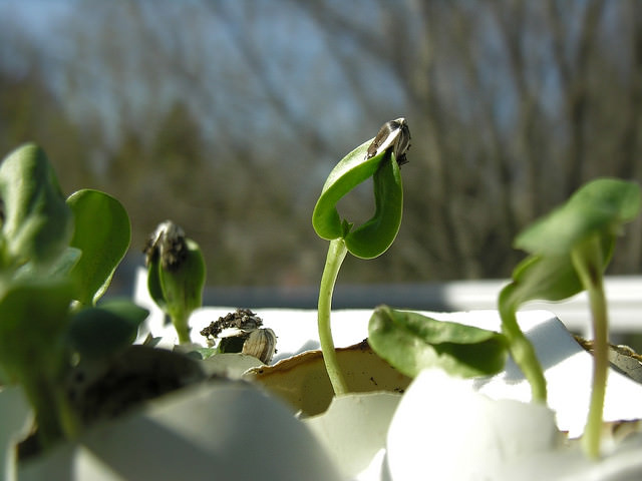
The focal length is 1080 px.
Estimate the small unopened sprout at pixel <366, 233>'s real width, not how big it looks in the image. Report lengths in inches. The small unopened sprout at pixel <366, 233>: about 0.8 in.
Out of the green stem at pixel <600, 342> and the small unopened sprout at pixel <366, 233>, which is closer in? That's the green stem.
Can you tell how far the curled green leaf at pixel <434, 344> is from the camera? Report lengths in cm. The camera is 21.4 cm from the curled green leaf at pixel <434, 344>.
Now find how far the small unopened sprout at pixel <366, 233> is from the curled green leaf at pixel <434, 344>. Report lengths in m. Just about 0.060 m.
